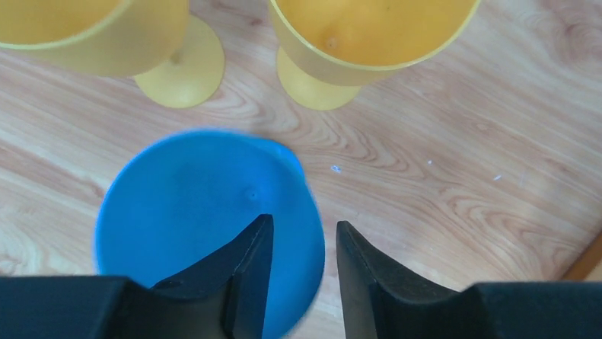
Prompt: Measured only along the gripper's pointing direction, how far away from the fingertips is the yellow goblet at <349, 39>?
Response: ~16.9cm

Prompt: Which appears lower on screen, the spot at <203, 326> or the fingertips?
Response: the spot at <203, 326>

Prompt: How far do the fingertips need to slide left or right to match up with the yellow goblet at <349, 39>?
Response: right by 3.2cm

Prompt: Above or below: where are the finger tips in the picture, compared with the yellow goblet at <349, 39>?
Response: below

